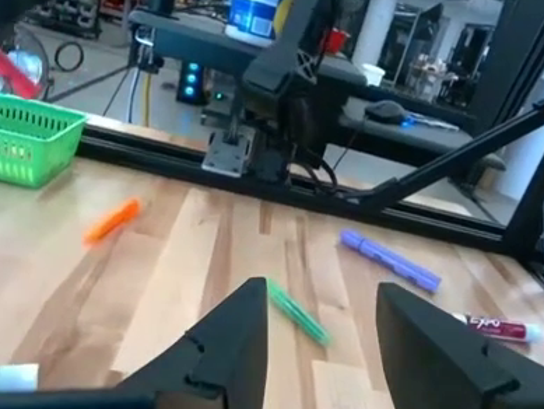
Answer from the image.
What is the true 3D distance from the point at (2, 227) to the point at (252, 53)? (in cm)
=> 55.8 cm
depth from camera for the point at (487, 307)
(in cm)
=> 46.1 cm
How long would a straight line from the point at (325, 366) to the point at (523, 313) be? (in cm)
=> 27.6 cm
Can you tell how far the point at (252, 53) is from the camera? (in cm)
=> 81.9 cm
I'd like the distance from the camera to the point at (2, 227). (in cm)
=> 37.9 cm
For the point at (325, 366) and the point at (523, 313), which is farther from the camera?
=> the point at (523, 313)
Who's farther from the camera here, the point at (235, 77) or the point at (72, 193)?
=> the point at (235, 77)
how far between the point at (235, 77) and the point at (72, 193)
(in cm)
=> 46.6 cm
